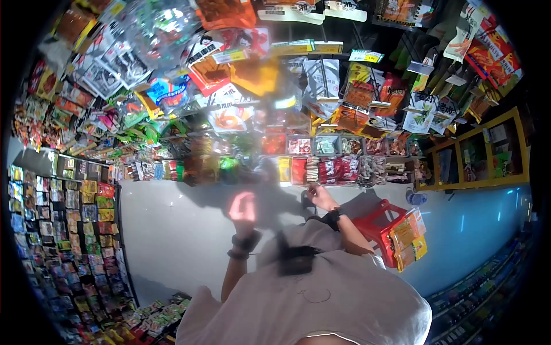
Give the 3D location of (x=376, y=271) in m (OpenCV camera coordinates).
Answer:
(0.195, 0.190, 0.260)

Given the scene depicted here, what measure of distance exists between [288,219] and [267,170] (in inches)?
15.11

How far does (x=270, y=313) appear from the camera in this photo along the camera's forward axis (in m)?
0.213

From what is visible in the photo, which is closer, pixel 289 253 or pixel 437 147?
pixel 289 253

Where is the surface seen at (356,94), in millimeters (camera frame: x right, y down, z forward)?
(390, -374, 724)

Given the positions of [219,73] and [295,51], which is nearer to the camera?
[295,51]

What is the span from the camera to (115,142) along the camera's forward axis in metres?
1.141

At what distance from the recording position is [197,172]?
1.395 metres

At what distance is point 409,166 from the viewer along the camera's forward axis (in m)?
1.279

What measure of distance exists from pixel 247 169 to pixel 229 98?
2.224ft

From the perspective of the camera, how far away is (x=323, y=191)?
571mm

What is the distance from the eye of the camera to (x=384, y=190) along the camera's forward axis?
4.329 ft

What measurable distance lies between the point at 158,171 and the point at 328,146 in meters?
1.565

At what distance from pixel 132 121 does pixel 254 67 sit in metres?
0.720

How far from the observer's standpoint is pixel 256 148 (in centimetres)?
125.4

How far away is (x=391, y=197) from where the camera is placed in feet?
4.336

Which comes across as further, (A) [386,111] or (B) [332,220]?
(A) [386,111]

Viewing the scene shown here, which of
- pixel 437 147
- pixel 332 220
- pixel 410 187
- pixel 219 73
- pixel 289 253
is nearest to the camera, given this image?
pixel 289 253

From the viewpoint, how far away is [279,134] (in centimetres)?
130.4

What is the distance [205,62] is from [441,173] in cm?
162.1

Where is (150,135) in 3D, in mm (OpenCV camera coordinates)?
(-862, -256, 979)

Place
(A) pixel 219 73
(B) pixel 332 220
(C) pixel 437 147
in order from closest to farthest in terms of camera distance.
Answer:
(B) pixel 332 220 < (A) pixel 219 73 < (C) pixel 437 147

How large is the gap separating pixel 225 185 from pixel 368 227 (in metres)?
1.225
